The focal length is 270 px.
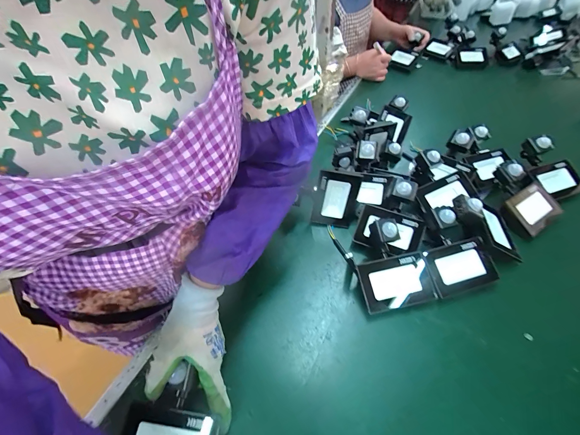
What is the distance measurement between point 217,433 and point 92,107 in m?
0.343

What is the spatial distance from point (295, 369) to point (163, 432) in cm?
16.6

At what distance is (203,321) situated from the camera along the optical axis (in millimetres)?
309

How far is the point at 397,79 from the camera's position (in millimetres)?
939

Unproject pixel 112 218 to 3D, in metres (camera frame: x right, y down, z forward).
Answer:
(-0.131, 0.001, 0.196)

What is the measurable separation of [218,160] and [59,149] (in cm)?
9.4

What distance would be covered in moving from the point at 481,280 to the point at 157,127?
479 millimetres

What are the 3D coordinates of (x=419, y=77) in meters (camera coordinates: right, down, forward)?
(0.487, -0.530, 1.002)

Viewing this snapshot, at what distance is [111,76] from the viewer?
154 mm

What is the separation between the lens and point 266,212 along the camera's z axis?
32.9 cm

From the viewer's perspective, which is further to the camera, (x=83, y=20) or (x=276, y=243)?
(x=276, y=243)

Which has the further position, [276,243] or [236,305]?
[276,243]

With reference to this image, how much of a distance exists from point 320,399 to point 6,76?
0.408 meters

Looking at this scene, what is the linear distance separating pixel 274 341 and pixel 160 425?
0.161m

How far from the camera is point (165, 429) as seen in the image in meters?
0.303

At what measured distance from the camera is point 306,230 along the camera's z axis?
1.673 feet

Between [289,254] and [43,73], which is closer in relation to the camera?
[43,73]

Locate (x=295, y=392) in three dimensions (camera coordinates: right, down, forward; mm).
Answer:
(7, 228, 346)

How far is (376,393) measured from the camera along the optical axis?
34.4 cm

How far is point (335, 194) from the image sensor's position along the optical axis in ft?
1.595

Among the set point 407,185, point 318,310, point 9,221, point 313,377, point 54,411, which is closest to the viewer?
point 9,221

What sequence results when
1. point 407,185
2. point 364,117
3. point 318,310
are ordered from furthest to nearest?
point 364,117 > point 407,185 > point 318,310

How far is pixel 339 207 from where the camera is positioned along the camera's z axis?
1.606 feet
